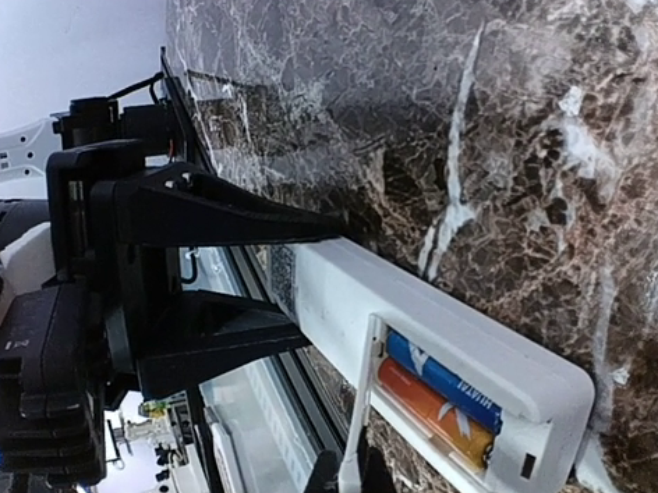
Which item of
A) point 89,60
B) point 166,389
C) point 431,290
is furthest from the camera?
point 89,60

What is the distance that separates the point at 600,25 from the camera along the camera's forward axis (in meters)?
0.07

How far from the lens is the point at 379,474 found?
80 millimetres

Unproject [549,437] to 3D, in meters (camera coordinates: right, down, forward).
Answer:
(0.042, 0.037, 0.079)

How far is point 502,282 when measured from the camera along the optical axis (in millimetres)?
109

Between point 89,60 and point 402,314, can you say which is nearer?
point 402,314

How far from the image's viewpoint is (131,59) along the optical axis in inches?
25.48

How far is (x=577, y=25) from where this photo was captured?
75 mm

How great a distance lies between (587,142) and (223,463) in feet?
2.01

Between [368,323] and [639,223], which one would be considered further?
[368,323]

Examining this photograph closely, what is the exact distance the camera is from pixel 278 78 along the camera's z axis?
0.22 m

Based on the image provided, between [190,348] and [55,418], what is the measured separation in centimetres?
9.0

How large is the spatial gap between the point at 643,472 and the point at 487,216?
0.07 m

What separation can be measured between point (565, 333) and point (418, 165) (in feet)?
0.21

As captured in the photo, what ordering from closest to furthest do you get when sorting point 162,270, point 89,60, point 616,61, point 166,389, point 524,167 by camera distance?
point 616,61, point 524,167, point 166,389, point 162,270, point 89,60

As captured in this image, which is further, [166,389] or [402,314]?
[166,389]

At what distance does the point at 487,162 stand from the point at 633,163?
0.04m

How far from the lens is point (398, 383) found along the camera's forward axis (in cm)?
12.0

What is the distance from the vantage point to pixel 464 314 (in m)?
0.11

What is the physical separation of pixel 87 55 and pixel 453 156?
26.93 inches

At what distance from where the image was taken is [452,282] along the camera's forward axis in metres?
0.13

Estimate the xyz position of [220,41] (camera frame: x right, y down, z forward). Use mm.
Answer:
(-79, -147, 317)

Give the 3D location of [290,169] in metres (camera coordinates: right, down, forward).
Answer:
(-0.018, -0.037, 0.225)
